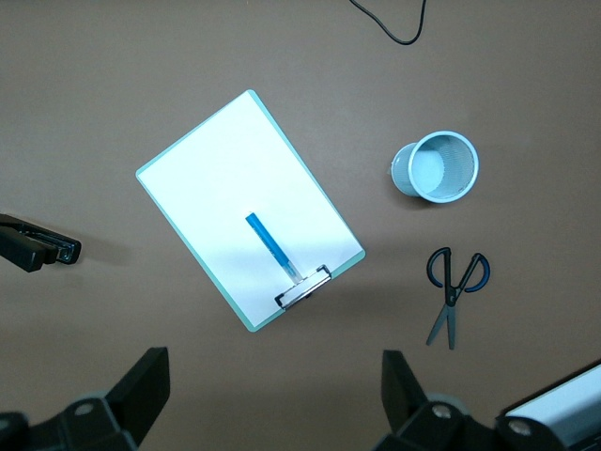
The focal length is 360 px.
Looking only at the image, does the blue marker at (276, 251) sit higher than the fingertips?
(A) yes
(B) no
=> (A)
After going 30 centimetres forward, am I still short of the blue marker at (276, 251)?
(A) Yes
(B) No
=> (A)
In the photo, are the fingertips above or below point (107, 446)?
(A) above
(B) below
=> (A)
